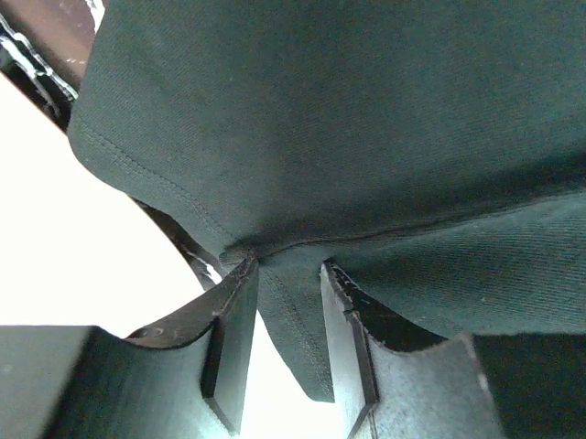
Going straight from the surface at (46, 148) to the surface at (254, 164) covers 12.4 centimetres.
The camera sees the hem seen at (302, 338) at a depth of 17.8 centimetres.
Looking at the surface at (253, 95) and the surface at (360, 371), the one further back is the surface at (253, 95).
